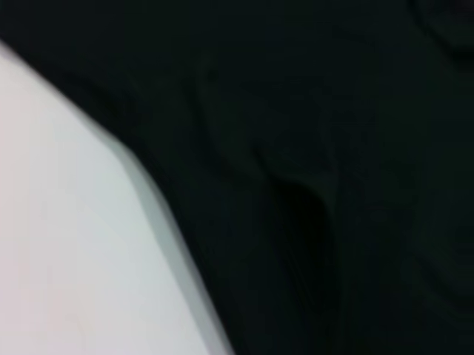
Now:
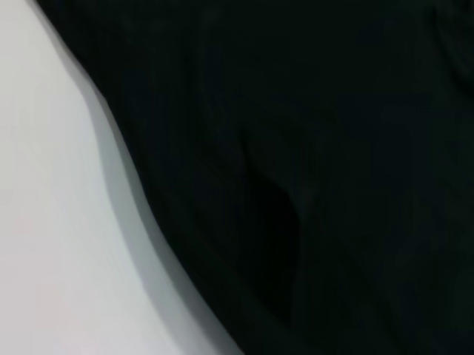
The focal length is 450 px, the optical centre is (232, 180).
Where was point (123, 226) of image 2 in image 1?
[175, 250]
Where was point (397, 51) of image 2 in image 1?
[388, 44]
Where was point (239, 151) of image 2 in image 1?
[262, 164]
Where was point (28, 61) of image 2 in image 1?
[67, 137]
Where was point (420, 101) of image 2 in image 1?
[423, 81]
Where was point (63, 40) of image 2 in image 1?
[91, 114]
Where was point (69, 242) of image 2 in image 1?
[133, 272]
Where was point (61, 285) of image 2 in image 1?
[134, 308]
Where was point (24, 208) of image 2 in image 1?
[90, 253]
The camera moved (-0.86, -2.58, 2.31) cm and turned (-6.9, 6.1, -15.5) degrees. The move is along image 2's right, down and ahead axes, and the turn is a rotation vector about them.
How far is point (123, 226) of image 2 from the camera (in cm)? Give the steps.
Same point in image 1: (175, 250)
Lens distortion: small
With the camera's turn undone = (175, 250) rotated by (6.9, -6.1, 15.5) degrees = (117, 172)
Shift in y = 172 − 226 = -54 px
Pixels from centre = 172 − 180 = -8 px
Depth = (focal length × move down − pixels from centre × move ahead) / shift = (450 × (-2.58) − (-8) × 2.31) / (-54) = (-1161 − (-18.48)) / (-54) = -1142.52 / (-54) = 21.2 cm
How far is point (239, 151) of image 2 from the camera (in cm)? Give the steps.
Same point in image 1: (262, 164)
Lens distortion: small
With the camera's turn undone = (262, 164) rotated by (6.9, -6.1, 15.5) degrees = (225, 112)
Shift in y = 112 − 151 = -39 px
Pixels from centre = 112 − 180 = -68 px
Depth = (focal length × move down − pixels from centre × move ahead) / shift = (450 × (-2.58) − (-68) × 2.31) / (-39) = (-1161 − (-157.08)) / (-39) = -1003.92 / (-39) = 25.7 cm
